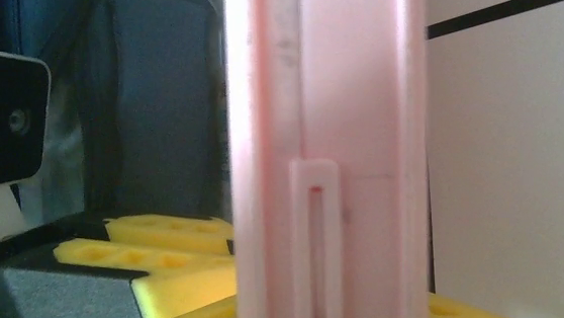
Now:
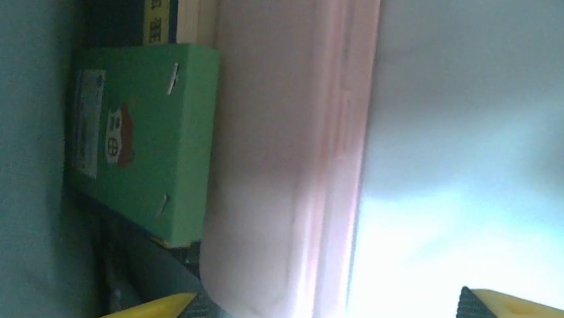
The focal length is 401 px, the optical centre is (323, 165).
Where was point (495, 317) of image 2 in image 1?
on the gripper
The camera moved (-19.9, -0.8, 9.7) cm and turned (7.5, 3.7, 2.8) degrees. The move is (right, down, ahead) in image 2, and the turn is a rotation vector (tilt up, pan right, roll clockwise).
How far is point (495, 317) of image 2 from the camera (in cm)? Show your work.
Match in image 1: it moves with the camera, so can't triangulate
Estimated depth ~ 7.3 cm
